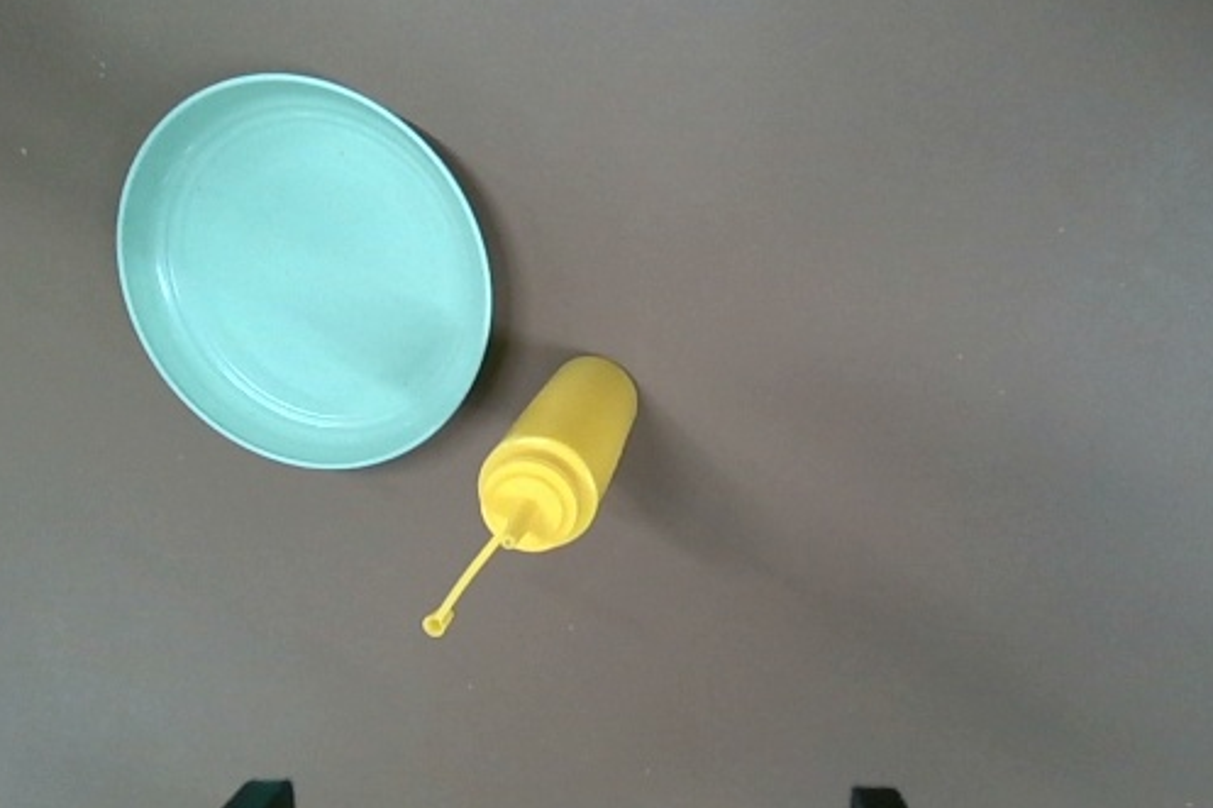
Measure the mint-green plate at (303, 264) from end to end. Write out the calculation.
Real size ≈ 19.7 cm
Endpoints: (159, 127), (447, 415)
Size in pixels = sqrt((447 - 159)^2 + (415 - 127)^2) = 407 px
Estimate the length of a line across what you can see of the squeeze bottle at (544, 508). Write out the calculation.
Real size ≈ 4.7 cm
Endpoints: (479, 479), (588, 529)
Size in pixels = sqrt((588 - 479)^2 + (529 - 479)^2) = 120 px
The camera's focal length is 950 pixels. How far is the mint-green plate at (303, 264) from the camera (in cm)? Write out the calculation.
Distance from the camera = focal length * real size / size in pixels = 950 * 19.7 / 407 = 46.0 cm
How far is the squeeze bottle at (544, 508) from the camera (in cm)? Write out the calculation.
Distance from the camera = focal length * real size / size in pixels = 950 * 4.7 / 120 = 37.2 cm
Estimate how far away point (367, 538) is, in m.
0.552
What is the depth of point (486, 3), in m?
0.440
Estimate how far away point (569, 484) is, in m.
0.365
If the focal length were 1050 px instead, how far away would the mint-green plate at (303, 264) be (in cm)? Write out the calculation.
Distance from the camera = focal length * real size / size in pixels = 1050 * 19.7 / 407 = 50.8 cm
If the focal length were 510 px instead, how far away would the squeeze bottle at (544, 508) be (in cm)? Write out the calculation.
Distance from the camera = focal length * real size / size in pixels = 510 * 4.7 / 120 = 20.0 cm
